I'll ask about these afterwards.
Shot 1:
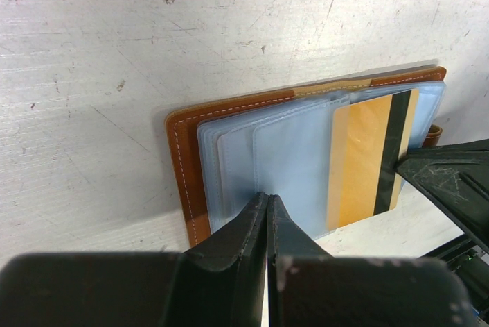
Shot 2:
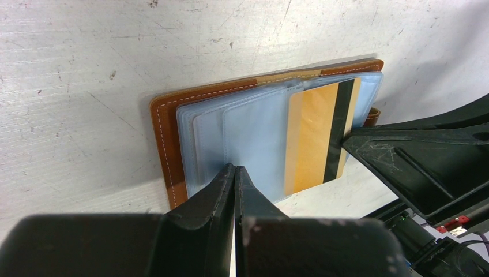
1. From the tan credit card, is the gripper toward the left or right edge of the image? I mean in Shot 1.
left
